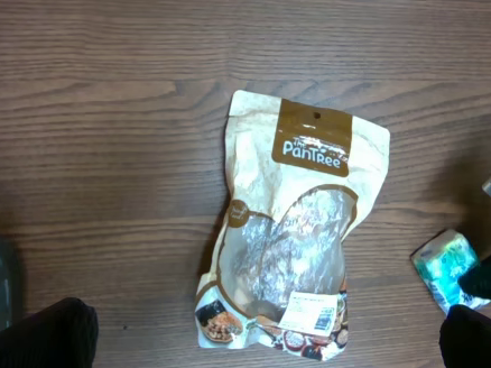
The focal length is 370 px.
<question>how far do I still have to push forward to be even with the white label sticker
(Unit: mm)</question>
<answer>Approximately 162 mm.</answer>
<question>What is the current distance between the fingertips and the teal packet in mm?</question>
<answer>The gap is 307 mm.</answer>
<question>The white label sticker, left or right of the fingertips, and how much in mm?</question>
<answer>Should be 38 mm right.</answer>
